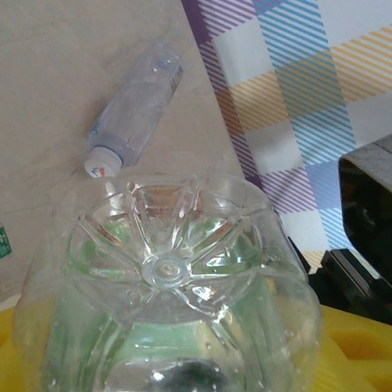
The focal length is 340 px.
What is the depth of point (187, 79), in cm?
49.6
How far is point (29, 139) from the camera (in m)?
0.30
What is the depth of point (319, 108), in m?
0.54
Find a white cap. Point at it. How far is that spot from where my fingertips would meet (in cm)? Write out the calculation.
Where the fingertips would meet: pixel (167, 314), depth ≈ 9.3 cm
White cap: pixel (103, 162), depth ≈ 31.0 cm
Forward = object depth - fingertip depth = 31.0 - 9.3 = 21.7 cm
Right of the fingertips ≈ -5.6 cm
Down from the fingertips ≈ -5.6 cm
Distance = √(forward² + right² + down²) = √(21.7² + (-5.6)² + (-5.6)²) = 23.1 cm
